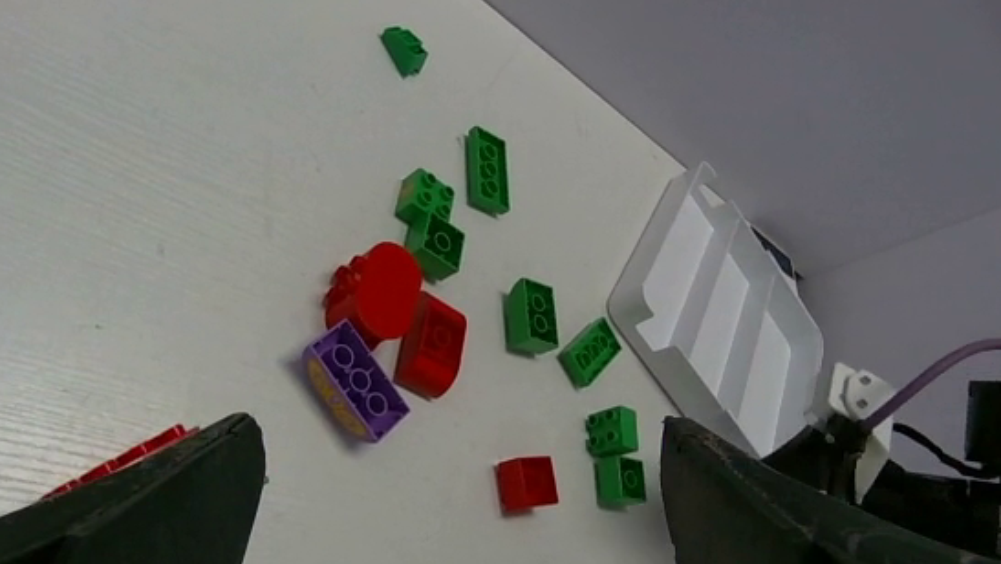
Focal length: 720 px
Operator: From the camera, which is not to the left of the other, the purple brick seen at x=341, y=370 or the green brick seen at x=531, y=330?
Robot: the green brick
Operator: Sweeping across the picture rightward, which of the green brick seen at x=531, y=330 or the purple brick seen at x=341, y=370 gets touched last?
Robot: the green brick
